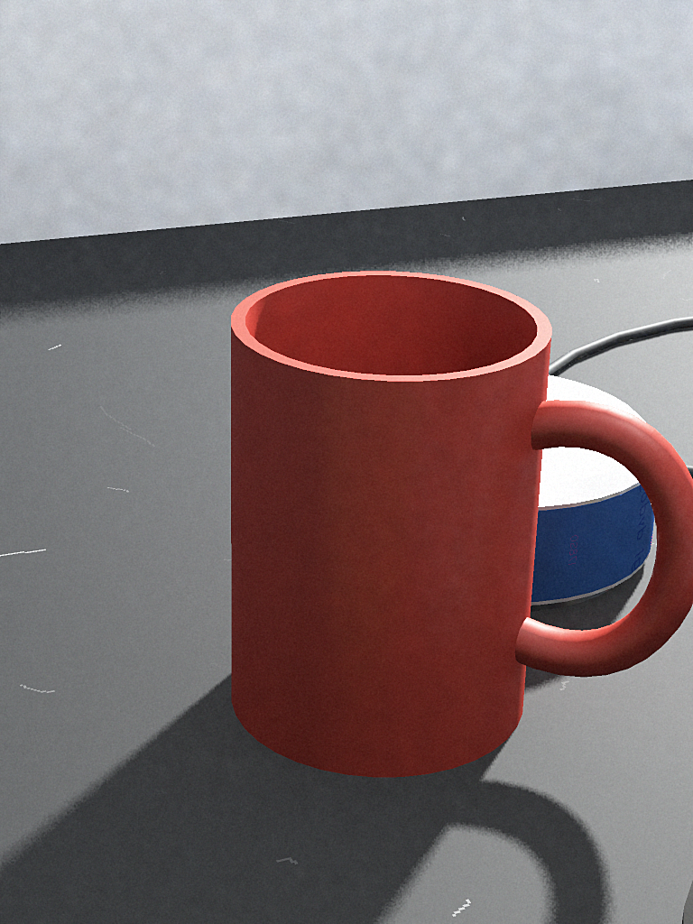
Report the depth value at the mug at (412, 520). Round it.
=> 36 cm
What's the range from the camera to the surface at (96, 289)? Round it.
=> 67 cm
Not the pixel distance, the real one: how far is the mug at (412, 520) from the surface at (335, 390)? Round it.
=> 3 cm
